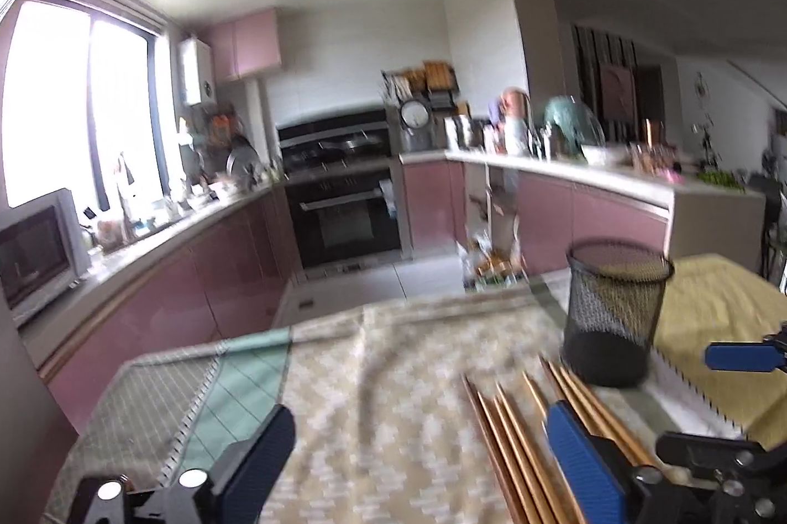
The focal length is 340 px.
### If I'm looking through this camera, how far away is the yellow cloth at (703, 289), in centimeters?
36cm.

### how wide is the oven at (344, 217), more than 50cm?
Yes.

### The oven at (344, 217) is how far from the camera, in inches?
93in.

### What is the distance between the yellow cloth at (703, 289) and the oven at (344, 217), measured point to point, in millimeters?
2309mm.

